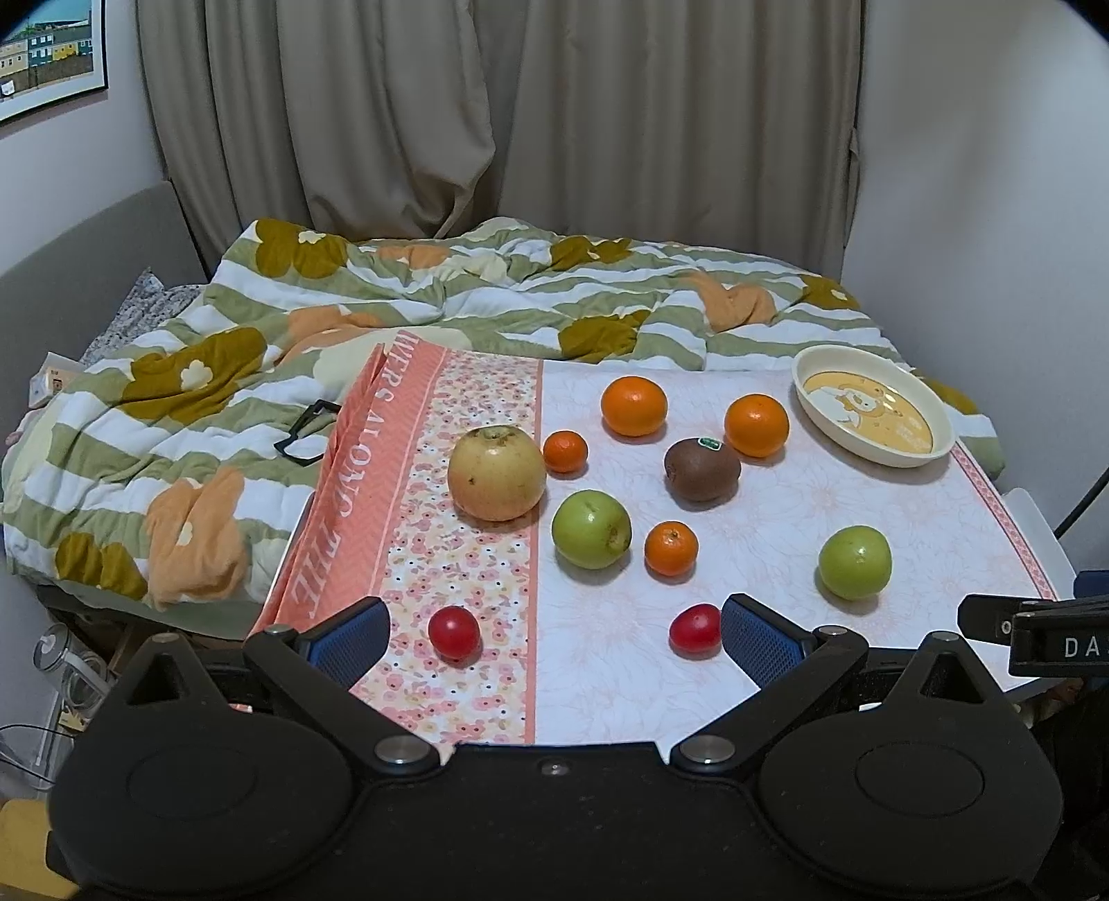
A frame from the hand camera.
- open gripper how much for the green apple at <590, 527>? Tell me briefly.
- Something like 53 mm.
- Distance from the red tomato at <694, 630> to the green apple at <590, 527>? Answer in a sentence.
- They're about 93 mm apart.
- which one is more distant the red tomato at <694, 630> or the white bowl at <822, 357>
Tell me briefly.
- The white bowl.
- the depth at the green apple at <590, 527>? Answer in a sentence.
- It's roughly 331 mm from the lens.
